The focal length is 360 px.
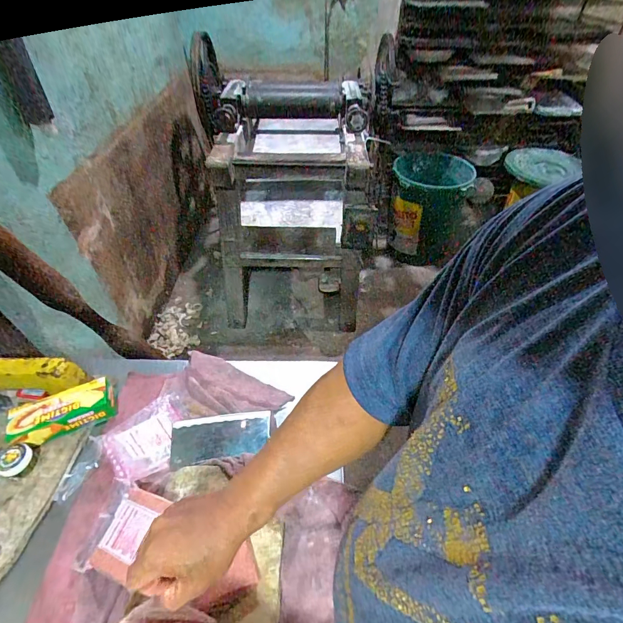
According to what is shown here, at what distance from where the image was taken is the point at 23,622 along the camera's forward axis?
47.3cm

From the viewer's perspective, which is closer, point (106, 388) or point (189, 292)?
point (106, 388)

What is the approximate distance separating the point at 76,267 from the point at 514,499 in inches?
58.51

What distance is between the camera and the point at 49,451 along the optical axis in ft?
2.06

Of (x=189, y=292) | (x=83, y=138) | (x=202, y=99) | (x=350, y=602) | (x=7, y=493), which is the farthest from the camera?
(x=189, y=292)

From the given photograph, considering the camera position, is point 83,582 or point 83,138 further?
point 83,138

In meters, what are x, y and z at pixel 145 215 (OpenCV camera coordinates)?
(-0.825, -0.477, 1.801)

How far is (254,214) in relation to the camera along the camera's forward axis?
1.75 metres

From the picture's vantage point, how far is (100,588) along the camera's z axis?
49.6cm

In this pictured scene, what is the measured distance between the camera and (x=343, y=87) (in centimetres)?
153.0

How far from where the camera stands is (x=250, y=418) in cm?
66.4

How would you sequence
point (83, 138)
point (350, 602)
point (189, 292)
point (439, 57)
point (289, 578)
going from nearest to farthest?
point (350, 602), point (289, 578), point (83, 138), point (439, 57), point (189, 292)

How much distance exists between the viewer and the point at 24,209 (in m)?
1.05

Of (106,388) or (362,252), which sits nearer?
(106,388)

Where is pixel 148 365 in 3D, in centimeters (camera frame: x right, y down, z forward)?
(-34.2, 11.3, 76.0)

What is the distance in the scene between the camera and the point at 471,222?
2265 mm

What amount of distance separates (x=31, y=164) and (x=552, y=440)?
1.37m

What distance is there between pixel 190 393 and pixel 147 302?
1.38m

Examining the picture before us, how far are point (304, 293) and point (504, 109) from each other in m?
1.40

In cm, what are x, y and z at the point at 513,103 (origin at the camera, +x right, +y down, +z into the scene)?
(104.4, -108.0, 188.1)

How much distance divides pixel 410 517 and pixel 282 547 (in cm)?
31.0

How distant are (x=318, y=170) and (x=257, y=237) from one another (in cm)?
39.3

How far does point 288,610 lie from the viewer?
1.545ft
